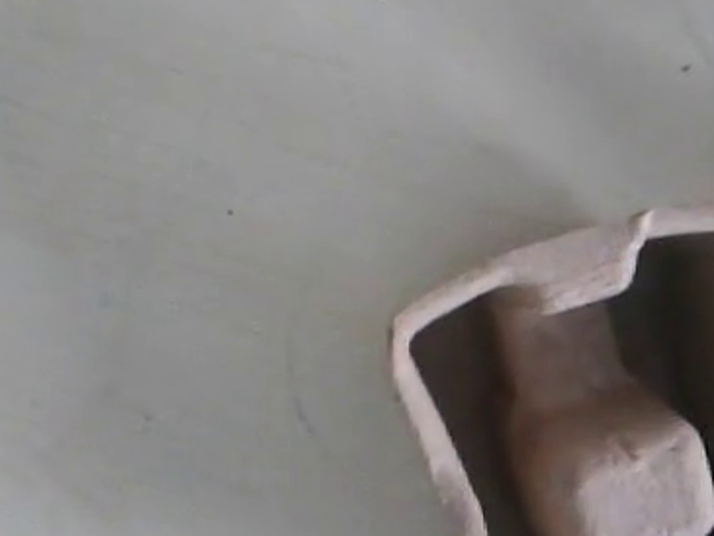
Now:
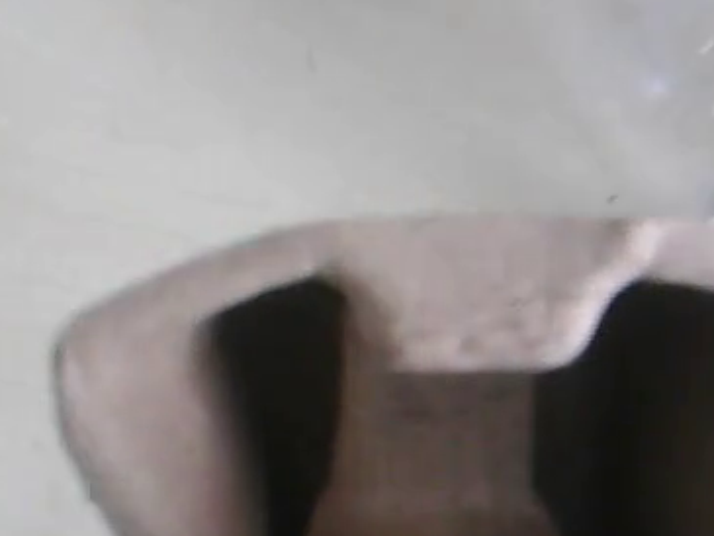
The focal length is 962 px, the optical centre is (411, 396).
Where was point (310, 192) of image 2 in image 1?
[393, 50]
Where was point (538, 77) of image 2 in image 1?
out of view
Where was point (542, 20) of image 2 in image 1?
out of view
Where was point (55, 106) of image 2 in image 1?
out of view
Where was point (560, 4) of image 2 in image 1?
out of view
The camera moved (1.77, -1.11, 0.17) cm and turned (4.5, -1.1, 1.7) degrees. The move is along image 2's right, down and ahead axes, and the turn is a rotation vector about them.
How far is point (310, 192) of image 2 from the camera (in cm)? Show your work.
In image 1: (393, 50)
Lens distortion: small
Corrected for the turn = (393, 50) rotated by (-4.5, 1.1, -1.7) degrees = (403, 134)
Shift in x = 403 - 310 = 93 px
Pixels from centre = 403 - 411 = -8 px
Depth = (focal length * move right - pixels from centre * move ahead) / shift = (962 * 1.77 - (-8) * 0.17) / 93 = (1702.74 - (-1.36)) / 93 = 1704.1 / 93 = 18.3 cm
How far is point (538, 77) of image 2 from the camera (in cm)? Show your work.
In image 1: out of view, so can't triangulate
Depth: about 18.2 cm
